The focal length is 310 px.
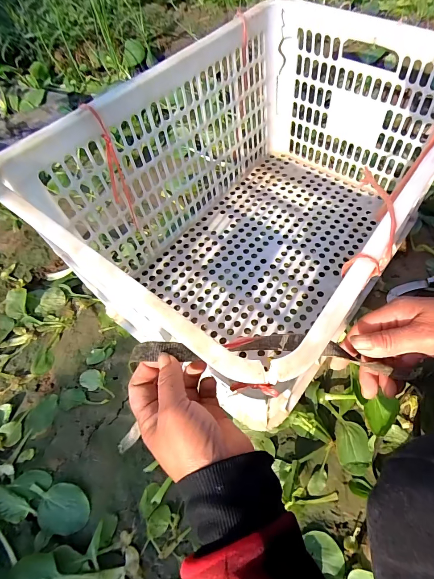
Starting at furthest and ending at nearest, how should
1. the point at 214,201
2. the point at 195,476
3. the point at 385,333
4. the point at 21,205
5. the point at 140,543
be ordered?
the point at 214,201
the point at 140,543
the point at 21,205
the point at 385,333
the point at 195,476

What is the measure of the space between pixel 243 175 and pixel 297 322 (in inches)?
16.07

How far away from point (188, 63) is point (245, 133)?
22.9 centimetres

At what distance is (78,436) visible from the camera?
0.528m

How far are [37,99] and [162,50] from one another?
411mm

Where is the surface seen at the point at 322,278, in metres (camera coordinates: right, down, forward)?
(0.213, -0.020, 0.600)

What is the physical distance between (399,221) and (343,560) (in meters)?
0.436

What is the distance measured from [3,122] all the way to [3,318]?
55.9cm

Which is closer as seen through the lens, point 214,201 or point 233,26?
point 233,26

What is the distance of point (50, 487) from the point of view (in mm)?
489

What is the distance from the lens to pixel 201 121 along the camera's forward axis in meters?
0.587

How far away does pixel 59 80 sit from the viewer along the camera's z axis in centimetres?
111.0

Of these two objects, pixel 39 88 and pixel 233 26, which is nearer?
pixel 233 26

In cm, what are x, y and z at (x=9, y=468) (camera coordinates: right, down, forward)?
(-31.2, 27.7, 51.8)

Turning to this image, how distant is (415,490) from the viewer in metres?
0.149

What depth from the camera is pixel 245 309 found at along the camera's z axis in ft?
1.921

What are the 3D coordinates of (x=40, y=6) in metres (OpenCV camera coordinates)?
(-0.562, -0.923, 1.144)

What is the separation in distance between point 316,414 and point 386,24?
64.7cm

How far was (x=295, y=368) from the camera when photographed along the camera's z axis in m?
0.220

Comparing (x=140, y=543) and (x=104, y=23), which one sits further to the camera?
(x=104, y=23)

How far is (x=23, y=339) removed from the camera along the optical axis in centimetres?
64.0

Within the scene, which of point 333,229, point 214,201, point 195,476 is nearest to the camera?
point 195,476

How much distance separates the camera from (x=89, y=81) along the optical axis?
3.556 feet
